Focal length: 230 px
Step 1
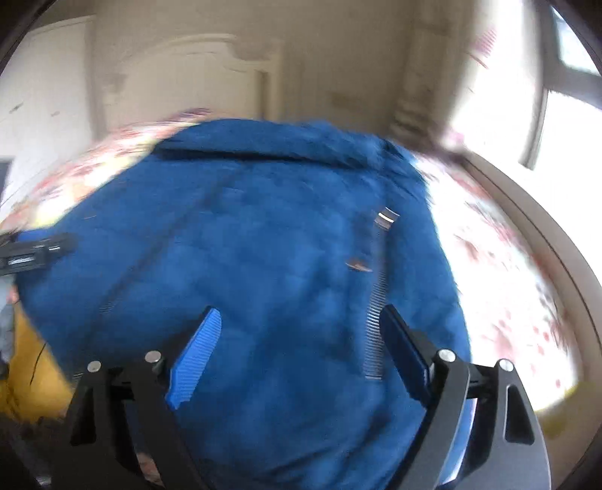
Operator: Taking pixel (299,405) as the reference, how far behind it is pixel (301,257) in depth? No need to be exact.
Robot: 8 centimeters
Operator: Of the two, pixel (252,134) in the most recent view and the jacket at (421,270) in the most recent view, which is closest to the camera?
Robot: the jacket at (421,270) in the most recent view
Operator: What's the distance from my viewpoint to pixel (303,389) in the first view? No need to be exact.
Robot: 10 centimeters
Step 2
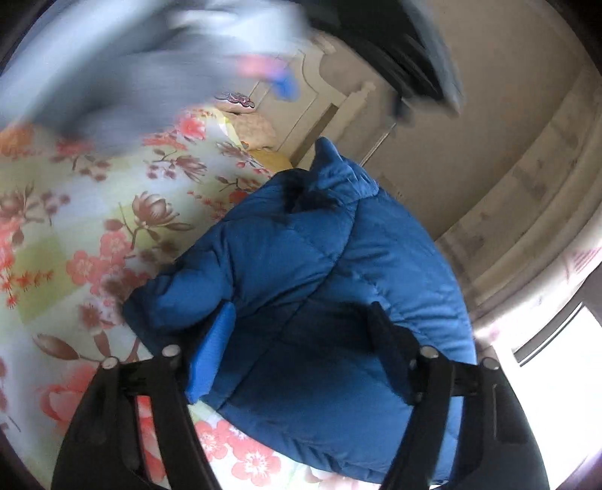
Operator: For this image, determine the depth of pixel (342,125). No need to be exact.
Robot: 96 centimeters
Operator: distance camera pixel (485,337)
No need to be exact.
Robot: 39 centimeters
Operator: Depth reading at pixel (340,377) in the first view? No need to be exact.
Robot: 11 centimeters
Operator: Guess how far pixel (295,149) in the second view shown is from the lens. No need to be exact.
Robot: 105 centimeters
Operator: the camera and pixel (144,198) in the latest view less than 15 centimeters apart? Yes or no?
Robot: no
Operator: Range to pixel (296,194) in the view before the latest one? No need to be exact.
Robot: 24 centimeters
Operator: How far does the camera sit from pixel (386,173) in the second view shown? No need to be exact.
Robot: 99 centimeters
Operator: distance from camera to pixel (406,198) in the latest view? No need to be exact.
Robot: 100 centimeters
